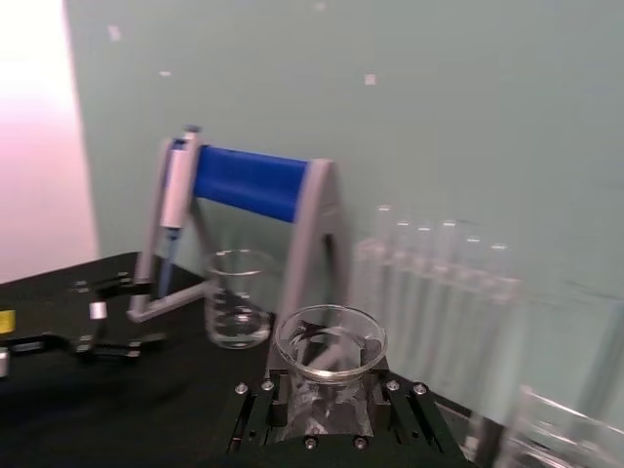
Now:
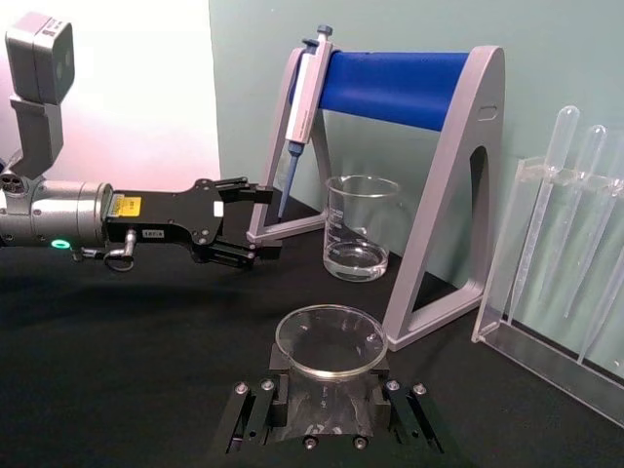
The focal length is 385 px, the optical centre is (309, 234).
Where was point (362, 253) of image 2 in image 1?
[245, 320]
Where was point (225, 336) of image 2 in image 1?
[113, 432]
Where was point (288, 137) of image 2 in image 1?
[164, 224]
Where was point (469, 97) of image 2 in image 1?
[312, 200]
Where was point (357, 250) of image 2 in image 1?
[240, 317]
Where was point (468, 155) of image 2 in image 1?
[319, 241]
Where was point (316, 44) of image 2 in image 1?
[185, 141]
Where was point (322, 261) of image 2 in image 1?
[206, 333]
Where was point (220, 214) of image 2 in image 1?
[99, 315]
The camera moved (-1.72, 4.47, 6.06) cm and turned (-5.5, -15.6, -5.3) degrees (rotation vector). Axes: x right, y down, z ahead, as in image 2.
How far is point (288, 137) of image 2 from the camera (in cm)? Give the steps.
Match in image 1: (164, 224)
Lens distortion: small
Without the rotation = (164, 224) rotated by (5.5, 15.6, 5.3) degrees = (277, 180)
Disparity in y = 180 − 137 = 43 px
Pixels from centre = 180 − 234 = -54 px
Depth = (focal length × move down − pixels from centre × move ahead) ÷ disparity = (385 × 4.47 − (-54) × 6.06) ÷ 43 = (1720.95 − (-327.24)) ÷ 43 = 2048.19 ÷ 43 = 47.6 cm
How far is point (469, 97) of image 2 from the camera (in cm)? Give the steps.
Match in image 1: (312, 200)
Lens distortion: small
Without the rotation = (312, 200) rotated by (5.5, 15.6, 5.3) degrees = (426, 165)
Disparity in y = 165 − 97 = 68 px
Pixels from centre = 165 − 234 = -69 px
Depth = (focal length × move down − pixels from centre × move ahead) ÷ disparity = (385 × 4.47 − (-69) × 6.06) ÷ 68 = (1720.95 − (-418.14)) ÷ 68 = 2139.09 ÷ 68 = 31.5 cm
